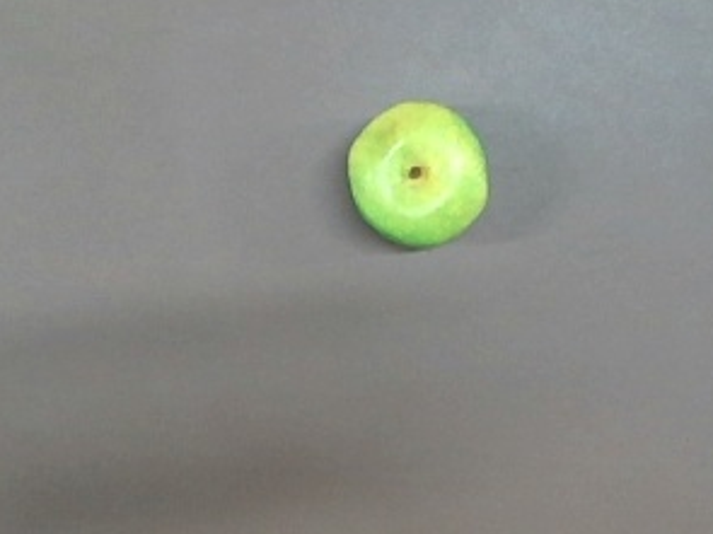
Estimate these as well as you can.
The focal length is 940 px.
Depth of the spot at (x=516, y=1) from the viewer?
Roughly 55.6 centimeters
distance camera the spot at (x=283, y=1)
Roughly 56.4 centimeters
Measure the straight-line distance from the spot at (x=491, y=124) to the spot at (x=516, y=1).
Roughly 7.0 centimeters
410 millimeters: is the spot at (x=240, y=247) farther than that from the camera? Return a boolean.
True
